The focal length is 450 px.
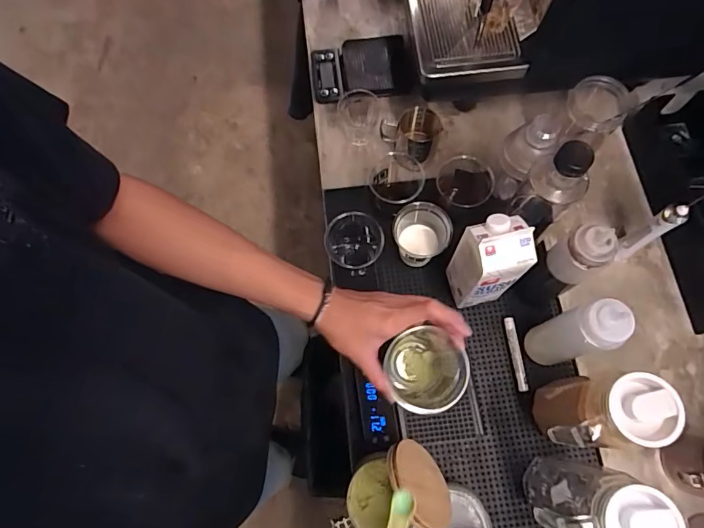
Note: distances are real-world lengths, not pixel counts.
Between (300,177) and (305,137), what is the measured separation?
0.165 m

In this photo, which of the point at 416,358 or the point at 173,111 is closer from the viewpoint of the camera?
the point at 416,358

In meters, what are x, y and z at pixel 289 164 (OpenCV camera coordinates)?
(-0.235, -0.376, 1.694)

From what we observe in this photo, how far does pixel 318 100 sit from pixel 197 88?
4.051 feet

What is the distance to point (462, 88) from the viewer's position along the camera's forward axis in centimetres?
75.0

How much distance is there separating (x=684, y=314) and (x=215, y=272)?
760 millimetres

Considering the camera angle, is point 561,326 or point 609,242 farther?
point 561,326

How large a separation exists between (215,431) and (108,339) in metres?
0.174

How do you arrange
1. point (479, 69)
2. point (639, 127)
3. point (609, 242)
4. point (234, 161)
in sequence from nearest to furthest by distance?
point (609, 242) → point (479, 69) → point (639, 127) → point (234, 161)

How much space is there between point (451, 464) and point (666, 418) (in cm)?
32.0

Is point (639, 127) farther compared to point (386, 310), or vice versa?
point (639, 127)

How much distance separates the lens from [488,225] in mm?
573

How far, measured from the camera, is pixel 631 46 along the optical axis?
669mm

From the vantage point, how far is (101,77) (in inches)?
75.85

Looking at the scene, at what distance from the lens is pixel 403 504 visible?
379mm

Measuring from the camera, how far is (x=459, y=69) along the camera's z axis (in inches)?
28.01

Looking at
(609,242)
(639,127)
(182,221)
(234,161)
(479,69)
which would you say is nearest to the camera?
(182,221)

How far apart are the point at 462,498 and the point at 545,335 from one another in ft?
0.852

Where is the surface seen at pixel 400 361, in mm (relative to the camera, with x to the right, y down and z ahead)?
(64, 128, 589)

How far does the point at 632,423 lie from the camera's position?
0.486 meters

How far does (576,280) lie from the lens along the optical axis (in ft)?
2.019

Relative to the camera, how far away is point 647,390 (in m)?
0.493

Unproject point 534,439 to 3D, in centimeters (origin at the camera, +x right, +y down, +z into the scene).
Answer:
(28.4, 27.4, 70.2)
